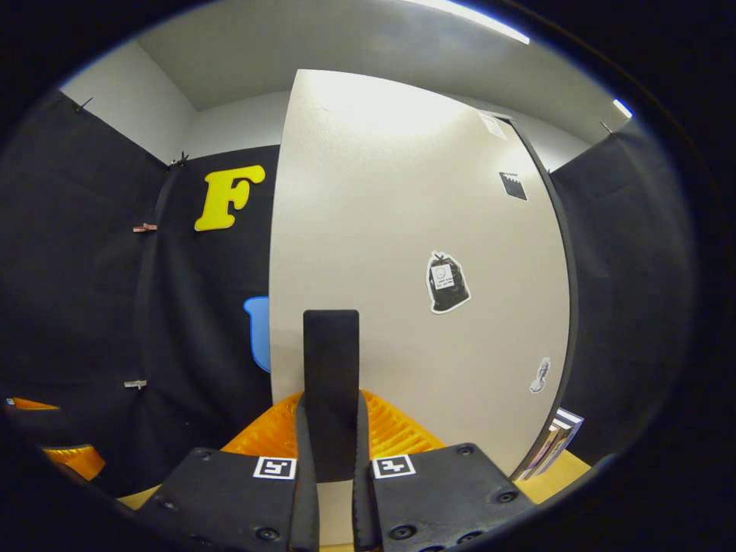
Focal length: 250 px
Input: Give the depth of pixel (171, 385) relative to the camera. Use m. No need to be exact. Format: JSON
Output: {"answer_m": 0.56}
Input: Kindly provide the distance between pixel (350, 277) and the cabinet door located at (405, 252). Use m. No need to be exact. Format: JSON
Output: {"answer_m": 0.06}
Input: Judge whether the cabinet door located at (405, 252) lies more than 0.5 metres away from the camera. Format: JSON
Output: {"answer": false}
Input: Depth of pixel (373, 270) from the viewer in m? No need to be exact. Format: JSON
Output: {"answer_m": 0.21}
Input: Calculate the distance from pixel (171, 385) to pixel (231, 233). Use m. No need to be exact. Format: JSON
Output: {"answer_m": 0.66}
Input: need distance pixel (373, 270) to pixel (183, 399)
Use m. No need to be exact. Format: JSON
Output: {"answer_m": 0.86}
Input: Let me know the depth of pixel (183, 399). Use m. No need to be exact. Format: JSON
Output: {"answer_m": 0.56}
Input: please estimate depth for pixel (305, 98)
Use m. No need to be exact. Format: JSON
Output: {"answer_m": 0.24}
